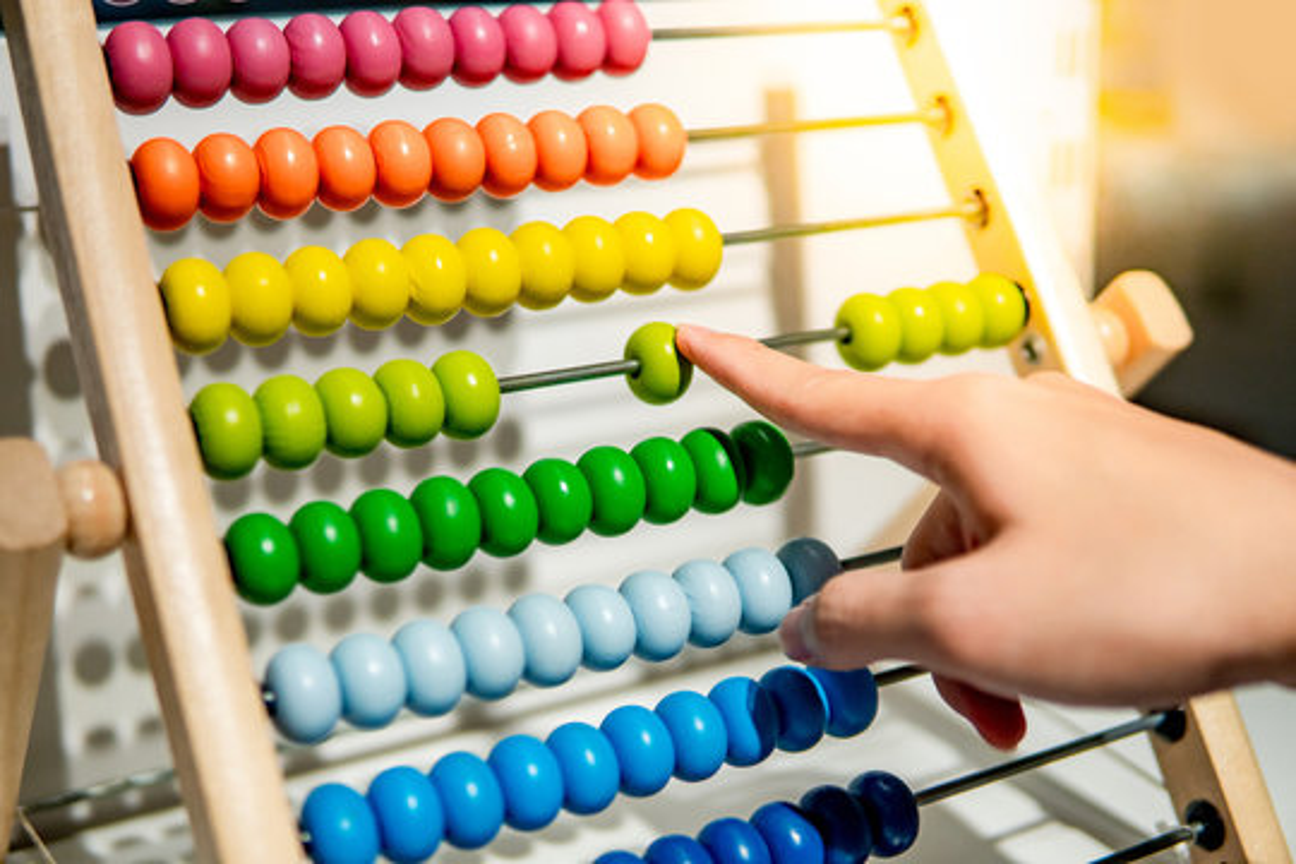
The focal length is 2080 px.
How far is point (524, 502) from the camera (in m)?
0.422
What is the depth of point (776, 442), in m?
0.446
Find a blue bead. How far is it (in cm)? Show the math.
Location: (303, 694)
Edge pixels: (294, 646), (313, 742)
Apparent span = √((313 − 294)² + (742 − 646)²) = 98 px
Physical span ≈ 1.8 cm
Depth = focal length × physical span ÷ apparent span = 2080 × 1.8 ÷ 98 = 38.2 cm
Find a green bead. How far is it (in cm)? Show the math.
Location: (226, 430)
Edge pixels: (217, 385), (236, 478)
Apparent span = √((236 − 217)² + (478 − 385)²) = 95 px
Physical span ≈ 1.8 cm
Depth = focal length × physical span ÷ apparent span = 2080 × 1.8 ÷ 95 = 39.4 cm
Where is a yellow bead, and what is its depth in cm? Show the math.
Location: (195, 306)
Edge pixels: (188, 260), (205, 351)
Apparent span = √((205 − 188)² + (351 − 260)²) = 93 px
Physical span ≈ 1.8 cm
Depth = focal length × physical span ÷ apparent span = 2080 × 1.8 ÷ 93 = 40.3 cm
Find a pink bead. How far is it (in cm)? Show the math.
Location: (138, 66)
Edge pixels: (130, 22), (147, 111)
Apparent span = √((147 − 130)² + (111 − 22)²) = 91 px
Physical span ≈ 1.8 cm
Depth = focal length × physical span ÷ apparent span = 2080 × 1.8 ÷ 91 = 41.1 cm
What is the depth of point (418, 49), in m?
0.443
